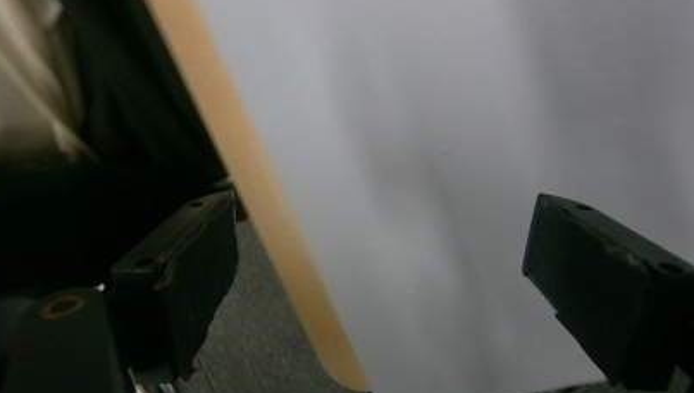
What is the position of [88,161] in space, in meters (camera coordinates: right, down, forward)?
(-0.185, -0.025, 0.265)

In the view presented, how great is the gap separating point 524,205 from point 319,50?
0.11m

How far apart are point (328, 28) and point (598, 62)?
106 mm

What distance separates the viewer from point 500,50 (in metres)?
0.15

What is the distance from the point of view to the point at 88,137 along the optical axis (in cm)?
26.2

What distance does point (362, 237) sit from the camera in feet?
0.58

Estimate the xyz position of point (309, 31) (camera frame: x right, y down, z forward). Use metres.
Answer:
(-0.016, -0.071, 0.161)

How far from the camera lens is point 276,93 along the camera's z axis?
0.560ft

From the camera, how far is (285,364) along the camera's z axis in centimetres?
96.6

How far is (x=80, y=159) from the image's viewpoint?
263 mm

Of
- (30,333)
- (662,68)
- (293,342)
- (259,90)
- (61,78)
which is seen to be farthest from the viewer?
(293,342)

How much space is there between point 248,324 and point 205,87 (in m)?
0.88

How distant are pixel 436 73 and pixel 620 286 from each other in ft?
0.36

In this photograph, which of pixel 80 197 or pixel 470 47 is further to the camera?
pixel 80 197

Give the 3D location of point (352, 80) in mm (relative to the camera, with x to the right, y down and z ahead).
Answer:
(2, -50, 162)

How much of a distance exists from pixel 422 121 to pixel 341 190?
4.7 centimetres

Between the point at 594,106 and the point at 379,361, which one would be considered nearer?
the point at 594,106

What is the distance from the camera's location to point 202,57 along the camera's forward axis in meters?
0.18

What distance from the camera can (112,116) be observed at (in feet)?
0.84

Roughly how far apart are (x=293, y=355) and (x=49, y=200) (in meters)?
0.82

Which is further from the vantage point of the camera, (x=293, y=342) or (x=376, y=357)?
(x=293, y=342)

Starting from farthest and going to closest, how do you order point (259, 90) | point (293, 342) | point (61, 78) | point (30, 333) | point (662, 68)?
1. point (293, 342)
2. point (61, 78)
3. point (259, 90)
4. point (662, 68)
5. point (30, 333)

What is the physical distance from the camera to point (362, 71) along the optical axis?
0.16 meters
